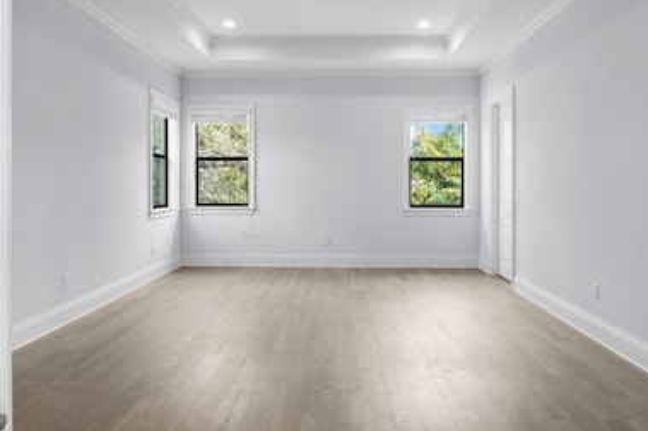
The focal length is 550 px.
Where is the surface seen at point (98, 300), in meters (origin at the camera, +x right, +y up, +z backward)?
(-2.13, -0.79, -5.24)

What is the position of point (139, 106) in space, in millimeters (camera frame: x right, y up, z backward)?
(-2118, 1250, -6309)

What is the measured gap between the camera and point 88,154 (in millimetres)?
5018

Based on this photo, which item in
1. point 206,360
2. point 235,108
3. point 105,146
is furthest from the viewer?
point 235,108

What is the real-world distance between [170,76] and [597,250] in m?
5.65

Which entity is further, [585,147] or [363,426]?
[585,147]

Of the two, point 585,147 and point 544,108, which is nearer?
point 585,147

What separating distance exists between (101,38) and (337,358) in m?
3.79

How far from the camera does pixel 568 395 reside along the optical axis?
310cm

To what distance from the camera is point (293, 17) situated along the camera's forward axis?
19.9 feet

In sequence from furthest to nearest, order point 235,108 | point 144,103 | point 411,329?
1. point 235,108
2. point 144,103
3. point 411,329

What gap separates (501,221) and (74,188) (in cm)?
502

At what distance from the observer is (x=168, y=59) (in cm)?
699

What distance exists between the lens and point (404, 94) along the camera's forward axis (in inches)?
305

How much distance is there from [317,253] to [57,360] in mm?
4517

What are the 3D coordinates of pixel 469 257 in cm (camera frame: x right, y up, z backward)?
(205, -59, -779)

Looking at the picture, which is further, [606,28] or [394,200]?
[394,200]

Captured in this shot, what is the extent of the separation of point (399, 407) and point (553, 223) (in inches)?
115

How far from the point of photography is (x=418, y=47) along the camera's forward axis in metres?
6.93

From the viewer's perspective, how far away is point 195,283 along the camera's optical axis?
6.62 m

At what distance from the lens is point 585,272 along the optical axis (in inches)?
174

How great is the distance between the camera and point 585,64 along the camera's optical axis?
4.35 meters

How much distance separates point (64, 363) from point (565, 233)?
4.07 m
